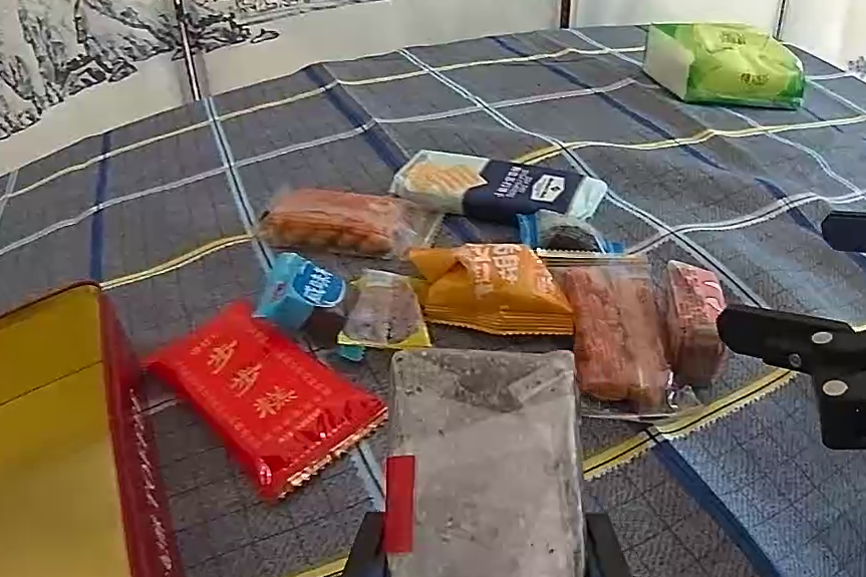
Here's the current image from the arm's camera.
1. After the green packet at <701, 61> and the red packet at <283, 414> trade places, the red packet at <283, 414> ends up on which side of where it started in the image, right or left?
Right.
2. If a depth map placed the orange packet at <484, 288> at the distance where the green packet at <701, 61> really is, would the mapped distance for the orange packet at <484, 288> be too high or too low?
Too high.
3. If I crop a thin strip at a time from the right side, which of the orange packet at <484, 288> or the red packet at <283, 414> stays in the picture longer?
The red packet.
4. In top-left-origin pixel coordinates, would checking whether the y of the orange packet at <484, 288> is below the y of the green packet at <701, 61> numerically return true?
No.
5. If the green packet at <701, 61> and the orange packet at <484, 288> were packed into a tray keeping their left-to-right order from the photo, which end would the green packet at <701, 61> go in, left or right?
Right.
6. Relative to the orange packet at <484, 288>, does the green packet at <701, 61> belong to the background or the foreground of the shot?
The background.
